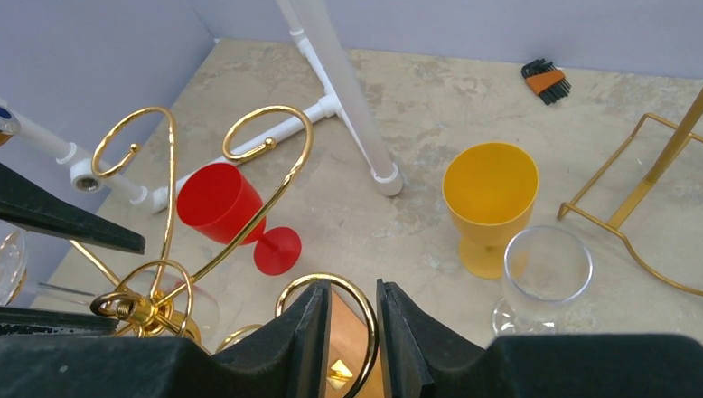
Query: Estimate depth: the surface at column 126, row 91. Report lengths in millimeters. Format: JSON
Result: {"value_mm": 754}
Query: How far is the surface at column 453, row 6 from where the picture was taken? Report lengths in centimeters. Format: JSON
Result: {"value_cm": 57.2}
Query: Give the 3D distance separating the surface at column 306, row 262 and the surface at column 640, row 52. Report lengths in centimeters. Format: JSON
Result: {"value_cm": 52.7}
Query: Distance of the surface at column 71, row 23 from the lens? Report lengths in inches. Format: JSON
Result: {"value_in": 25.7}
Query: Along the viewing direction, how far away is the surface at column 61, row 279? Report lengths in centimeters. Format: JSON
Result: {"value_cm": 67.5}
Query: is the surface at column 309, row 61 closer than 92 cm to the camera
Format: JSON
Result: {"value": true}
